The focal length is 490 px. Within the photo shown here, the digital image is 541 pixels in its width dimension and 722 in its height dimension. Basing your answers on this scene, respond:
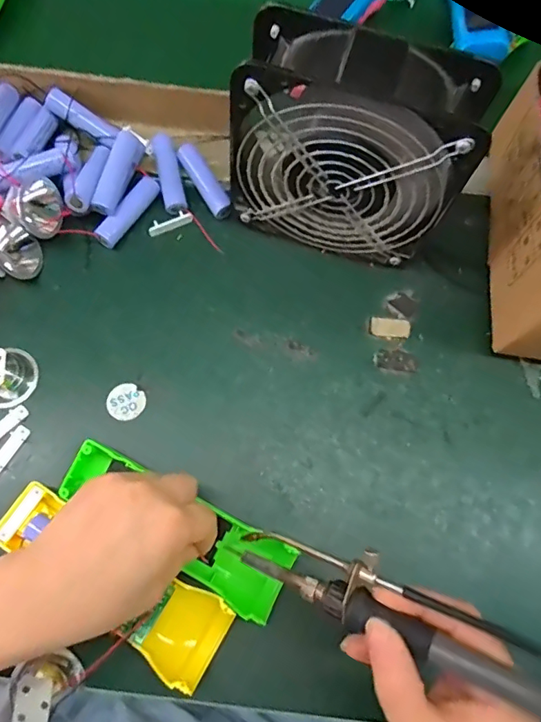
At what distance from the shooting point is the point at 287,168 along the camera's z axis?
12.73 inches

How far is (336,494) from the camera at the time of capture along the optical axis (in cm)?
34.4

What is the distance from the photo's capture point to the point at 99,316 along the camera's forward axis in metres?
0.381

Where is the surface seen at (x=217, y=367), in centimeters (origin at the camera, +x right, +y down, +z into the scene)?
(-3.9, 0.5, 36.5)

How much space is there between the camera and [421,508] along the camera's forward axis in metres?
0.342

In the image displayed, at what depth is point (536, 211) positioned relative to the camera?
0.329 metres

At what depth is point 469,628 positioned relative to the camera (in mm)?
223

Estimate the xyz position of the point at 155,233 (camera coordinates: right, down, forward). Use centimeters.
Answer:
(-9.3, -10.3, 39.8)

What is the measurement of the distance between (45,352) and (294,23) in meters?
0.277

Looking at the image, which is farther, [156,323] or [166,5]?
[166,5]

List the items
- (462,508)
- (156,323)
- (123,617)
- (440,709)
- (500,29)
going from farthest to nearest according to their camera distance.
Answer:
1. (500,29)
2. (156,323)
3. (462,508)
4. (123,617)
5. (440,709)

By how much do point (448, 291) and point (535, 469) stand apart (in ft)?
0.483

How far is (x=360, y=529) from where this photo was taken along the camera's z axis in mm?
340

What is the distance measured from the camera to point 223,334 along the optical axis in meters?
0.376

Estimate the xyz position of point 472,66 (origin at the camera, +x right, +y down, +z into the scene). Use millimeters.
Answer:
(115, -168, 286)

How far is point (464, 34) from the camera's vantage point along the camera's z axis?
0.442 m

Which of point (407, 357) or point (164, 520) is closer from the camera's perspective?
point (164, 520)

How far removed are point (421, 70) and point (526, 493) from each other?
285 mm

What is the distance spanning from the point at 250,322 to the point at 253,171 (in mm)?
109

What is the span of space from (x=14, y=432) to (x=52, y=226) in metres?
0.157

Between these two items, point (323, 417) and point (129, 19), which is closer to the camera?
point (323, 417)

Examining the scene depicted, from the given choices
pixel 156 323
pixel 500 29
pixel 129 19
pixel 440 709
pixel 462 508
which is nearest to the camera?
pixel 440 709

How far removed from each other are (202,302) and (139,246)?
0.073m
